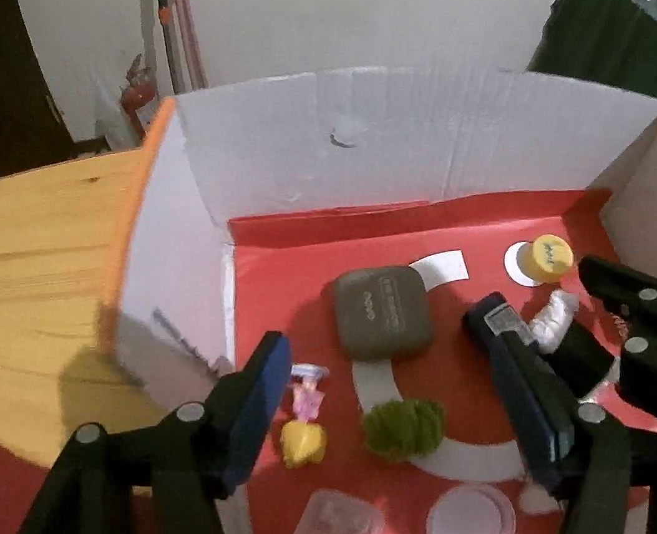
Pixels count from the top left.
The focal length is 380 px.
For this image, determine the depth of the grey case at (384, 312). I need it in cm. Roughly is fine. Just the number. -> 18
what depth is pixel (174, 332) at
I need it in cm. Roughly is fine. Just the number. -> 13
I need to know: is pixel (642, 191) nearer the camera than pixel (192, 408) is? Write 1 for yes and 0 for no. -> 0
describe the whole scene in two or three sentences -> a white-sided box with a red lining holds a mix of small things, including a rounded grey case, a fuzzy green item, a yellow cap and a small pink and yellow figure. black gripper fingers reach in from the bottom and right edges. a light wooden surface is on the left, with a red fire extinguisher near the wall behind.
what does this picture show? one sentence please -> black robot gripper fingers over an open box with an assortment of small objects inside.
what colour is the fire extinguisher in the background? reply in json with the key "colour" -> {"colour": "red"}
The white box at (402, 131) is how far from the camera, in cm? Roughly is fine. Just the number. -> 17
